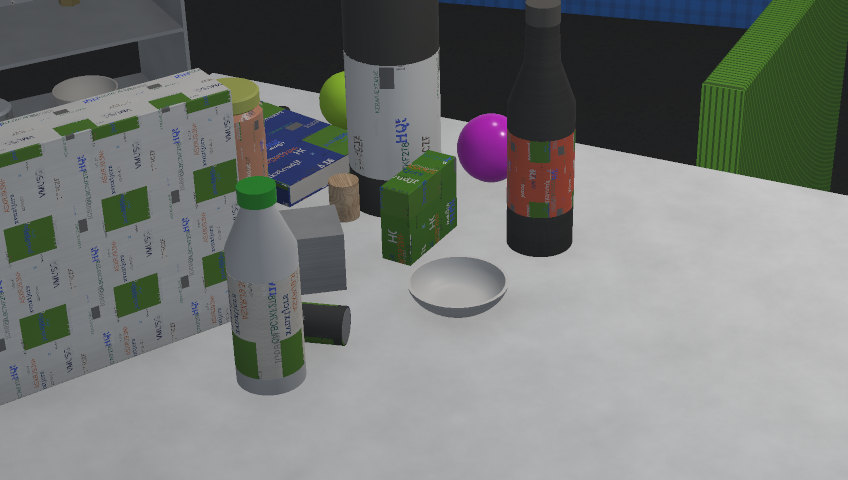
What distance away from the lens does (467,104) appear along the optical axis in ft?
11.706

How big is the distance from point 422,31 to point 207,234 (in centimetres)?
27.9

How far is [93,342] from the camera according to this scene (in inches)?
49.85

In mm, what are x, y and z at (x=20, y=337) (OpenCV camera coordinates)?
(-312, 75, 1225)

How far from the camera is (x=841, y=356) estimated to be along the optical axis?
50.18 inches

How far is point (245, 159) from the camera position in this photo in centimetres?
143.9

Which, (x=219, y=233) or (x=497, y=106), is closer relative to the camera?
(x=219, y=233)

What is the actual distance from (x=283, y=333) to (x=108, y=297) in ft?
0.489

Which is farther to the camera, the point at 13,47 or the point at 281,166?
the point at 13,47

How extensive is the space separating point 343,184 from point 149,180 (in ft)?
0.902

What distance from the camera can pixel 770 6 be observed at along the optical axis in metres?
2.556

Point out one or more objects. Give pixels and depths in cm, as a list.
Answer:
- box (418, 207): 139.8 cm
- bowl (457, 285): 137.4 cm

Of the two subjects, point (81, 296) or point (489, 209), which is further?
point (489, 209)

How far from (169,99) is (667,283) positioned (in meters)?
0.459

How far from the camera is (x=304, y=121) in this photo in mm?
1627

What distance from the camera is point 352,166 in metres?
1.492

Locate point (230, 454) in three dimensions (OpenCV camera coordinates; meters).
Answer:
(-0.144, 0.160, 1.179)

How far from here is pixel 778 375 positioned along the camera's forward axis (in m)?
1.253
